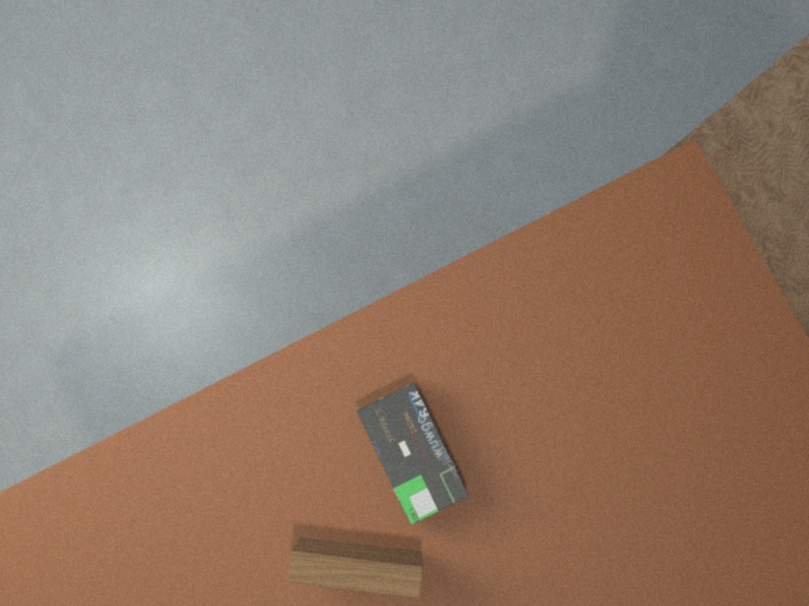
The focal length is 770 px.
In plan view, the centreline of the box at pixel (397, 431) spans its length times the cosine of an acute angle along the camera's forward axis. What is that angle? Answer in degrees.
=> 28°.
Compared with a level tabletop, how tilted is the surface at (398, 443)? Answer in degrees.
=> 0°.
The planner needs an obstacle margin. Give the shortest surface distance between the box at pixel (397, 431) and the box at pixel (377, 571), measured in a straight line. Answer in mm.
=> 34 mm.
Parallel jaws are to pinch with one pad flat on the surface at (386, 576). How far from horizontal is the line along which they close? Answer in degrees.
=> 90°.
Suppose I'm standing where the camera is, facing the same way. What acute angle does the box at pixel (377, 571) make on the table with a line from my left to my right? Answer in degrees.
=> 7°.
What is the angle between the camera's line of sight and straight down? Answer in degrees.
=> 5°.
